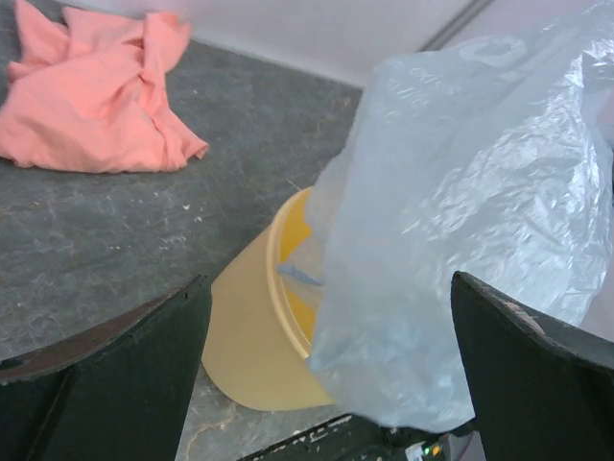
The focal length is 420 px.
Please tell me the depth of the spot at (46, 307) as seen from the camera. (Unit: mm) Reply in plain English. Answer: The spot at (46, 307) has a depth from the camera of 472 mm.
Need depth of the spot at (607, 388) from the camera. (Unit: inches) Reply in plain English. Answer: The spot at (607, 388) appears at a camera distance of 2.4 in.
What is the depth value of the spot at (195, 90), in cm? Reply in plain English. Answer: Relative to the camera, the spot at (195, 90) sits at a depth of 73.2 cm.
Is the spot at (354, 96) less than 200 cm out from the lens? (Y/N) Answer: Y.
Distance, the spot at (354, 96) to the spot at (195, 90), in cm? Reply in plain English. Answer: As the crow flies, the spot at (354, 96) to the spot at (195, 90) is 44.2 cm.
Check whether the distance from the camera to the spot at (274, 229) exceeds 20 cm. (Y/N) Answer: Y.
